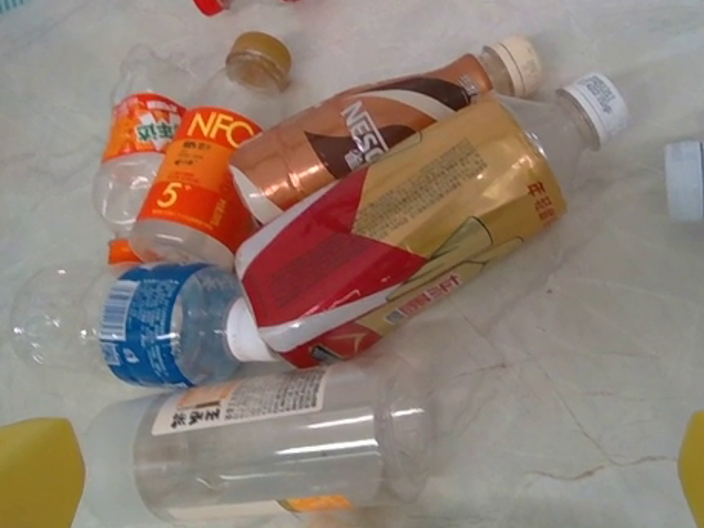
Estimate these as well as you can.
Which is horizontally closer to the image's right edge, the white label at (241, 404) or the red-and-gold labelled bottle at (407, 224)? the red-and-gold labelled bottle
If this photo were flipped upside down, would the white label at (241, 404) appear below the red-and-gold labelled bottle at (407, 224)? no
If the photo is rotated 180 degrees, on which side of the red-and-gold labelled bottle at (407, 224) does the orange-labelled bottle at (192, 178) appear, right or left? right
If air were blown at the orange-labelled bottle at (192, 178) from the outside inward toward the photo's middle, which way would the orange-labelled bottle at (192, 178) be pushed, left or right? right
